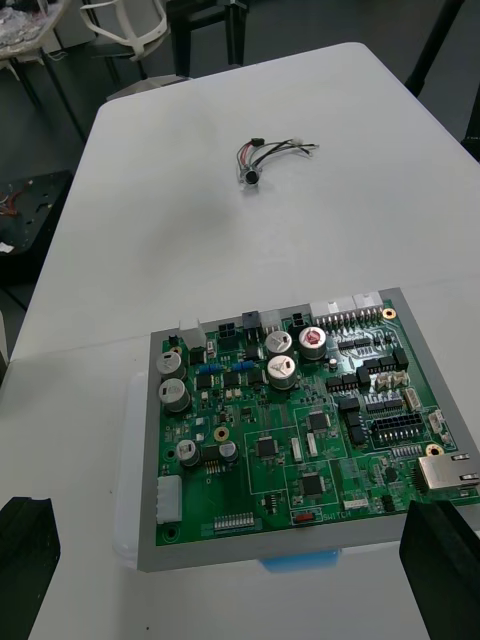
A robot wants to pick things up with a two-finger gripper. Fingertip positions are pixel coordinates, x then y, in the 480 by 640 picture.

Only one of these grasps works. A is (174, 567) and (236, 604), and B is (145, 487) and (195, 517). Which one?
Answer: B

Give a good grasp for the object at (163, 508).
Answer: [[140, 503], [199, 499]]

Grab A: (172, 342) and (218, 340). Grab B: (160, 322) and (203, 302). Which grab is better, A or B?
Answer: A

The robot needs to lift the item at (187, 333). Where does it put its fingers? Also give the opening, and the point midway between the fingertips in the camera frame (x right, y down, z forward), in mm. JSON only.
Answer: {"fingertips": [[175, 343], [215, 337]], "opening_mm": 30, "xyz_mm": [-29, 14, 288]}

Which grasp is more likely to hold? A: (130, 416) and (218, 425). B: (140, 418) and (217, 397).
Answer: B

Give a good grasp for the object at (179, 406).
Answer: [[135, 398], [222, 399]]

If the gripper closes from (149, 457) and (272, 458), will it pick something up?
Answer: Yes

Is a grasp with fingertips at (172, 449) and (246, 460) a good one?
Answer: Yes

